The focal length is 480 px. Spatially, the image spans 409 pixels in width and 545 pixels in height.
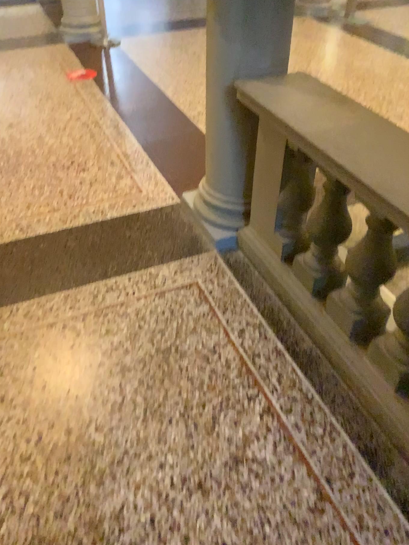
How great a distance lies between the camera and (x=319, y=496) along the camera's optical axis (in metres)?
1.62

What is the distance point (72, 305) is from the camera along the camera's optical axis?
2292 mm

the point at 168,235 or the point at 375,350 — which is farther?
the point at 168,235

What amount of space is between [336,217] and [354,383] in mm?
669

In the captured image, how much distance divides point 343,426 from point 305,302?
0.54 m

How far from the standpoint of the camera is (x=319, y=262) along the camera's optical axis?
6.65 ft

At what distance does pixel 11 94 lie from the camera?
448 centimetres

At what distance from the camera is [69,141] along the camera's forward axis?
3.67m

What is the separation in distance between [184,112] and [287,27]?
1.93m

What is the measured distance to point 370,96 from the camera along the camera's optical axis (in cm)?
448

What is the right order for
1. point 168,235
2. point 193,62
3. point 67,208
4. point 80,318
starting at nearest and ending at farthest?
point 80,318, point 168,235, point 67,208, point 193,62

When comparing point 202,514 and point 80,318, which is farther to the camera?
point 80,318

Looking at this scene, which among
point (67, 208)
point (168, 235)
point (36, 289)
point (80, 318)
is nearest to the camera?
point (80, 318)

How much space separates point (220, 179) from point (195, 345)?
913 mm

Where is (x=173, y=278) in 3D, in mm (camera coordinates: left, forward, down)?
(159, 2431, 29)

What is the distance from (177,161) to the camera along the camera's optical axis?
11.1ft

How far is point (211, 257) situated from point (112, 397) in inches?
37.4

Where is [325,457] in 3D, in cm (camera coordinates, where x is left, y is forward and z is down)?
(-43, 172, 66)

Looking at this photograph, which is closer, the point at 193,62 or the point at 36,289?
the point at 36,289

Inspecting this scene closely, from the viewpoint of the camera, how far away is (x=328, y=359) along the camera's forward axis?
2.02 m

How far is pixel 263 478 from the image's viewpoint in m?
1.67

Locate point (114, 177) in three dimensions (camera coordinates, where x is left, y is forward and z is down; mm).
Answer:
(604, 3215, -641)

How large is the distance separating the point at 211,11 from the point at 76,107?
2437 millimetres
